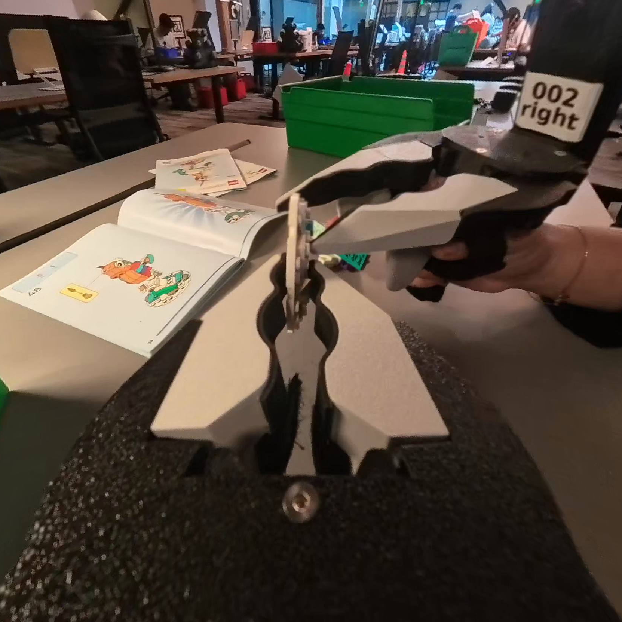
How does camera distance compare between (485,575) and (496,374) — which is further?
(496,374)

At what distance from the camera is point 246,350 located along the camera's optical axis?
3.32 inches

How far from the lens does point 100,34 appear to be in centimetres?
139.5

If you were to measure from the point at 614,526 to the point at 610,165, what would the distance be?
13.205 ft

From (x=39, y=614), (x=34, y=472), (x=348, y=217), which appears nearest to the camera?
(x=39, y=614)

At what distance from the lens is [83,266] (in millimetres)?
269

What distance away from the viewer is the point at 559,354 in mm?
220

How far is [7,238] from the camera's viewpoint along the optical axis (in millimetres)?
313

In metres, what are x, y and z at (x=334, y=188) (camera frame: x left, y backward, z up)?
(-0.012, -0.154, 0.065)

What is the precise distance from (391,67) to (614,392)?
6153 mm

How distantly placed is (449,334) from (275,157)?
0.46 metres

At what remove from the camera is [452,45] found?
3.04m

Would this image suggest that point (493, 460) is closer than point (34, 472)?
Yes

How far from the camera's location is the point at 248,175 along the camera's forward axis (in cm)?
45.8

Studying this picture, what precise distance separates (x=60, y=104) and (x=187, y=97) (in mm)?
3772

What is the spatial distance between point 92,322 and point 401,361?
0.789 feet

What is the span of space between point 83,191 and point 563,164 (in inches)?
21.08

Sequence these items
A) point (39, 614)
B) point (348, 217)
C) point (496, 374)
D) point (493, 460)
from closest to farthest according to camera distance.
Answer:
point (39, 614) < point (493, 460) < point (348, 217) < point (496, 374)

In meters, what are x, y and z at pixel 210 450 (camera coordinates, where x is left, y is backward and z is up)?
(0.021, -0.063, -0.028)

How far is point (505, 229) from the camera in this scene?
145 mm

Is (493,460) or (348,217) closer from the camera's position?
(493,460)

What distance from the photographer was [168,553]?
0.04 metres

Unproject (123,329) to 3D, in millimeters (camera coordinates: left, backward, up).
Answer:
(141, -221, -13)
